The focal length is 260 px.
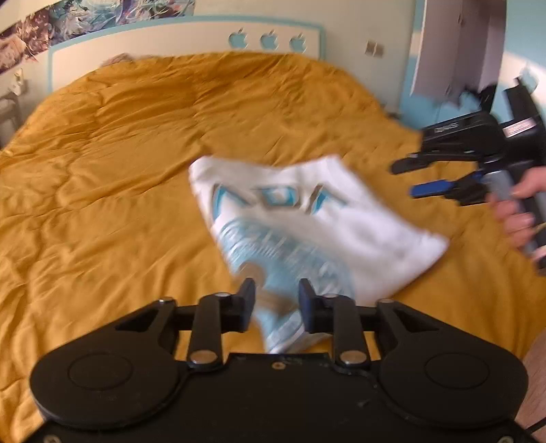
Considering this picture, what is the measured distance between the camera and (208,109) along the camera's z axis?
781 mm

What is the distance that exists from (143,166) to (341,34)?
1.477 meters

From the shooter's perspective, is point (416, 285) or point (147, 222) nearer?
point (416, 285)

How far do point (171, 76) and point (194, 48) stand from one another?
16.09 inches

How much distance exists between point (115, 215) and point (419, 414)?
426 millimetres

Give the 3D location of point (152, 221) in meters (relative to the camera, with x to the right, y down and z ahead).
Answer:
(-0.177, 0.000, 0.347)

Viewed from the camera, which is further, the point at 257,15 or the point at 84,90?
the point at 257,15

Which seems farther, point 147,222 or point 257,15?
point 257,15

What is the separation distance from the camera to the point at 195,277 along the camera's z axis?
271 mm

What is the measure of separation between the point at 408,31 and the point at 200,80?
1653mm

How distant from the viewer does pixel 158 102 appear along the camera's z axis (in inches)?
29.73

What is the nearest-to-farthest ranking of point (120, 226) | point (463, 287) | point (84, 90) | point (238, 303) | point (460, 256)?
point (238, 303)
point (463, 287)
point (460, 256)
point (120, 226)
point (84, 90)

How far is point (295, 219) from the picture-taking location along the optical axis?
1.132 feet

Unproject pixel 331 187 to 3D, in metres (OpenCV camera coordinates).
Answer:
(0.095, -0.055, 0.405)

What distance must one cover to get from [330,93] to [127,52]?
99.3cm

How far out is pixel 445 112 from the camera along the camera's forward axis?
133.0cm

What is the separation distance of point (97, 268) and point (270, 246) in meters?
0.225

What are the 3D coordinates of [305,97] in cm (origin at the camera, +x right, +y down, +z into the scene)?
(12.8, -49.4, 92.7)

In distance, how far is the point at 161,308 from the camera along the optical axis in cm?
8.5

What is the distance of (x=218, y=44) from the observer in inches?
41.01

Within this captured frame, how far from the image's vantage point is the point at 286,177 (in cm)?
43.3

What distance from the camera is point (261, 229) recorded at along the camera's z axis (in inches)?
11.69

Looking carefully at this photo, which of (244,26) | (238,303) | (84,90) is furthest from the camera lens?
(244,26)
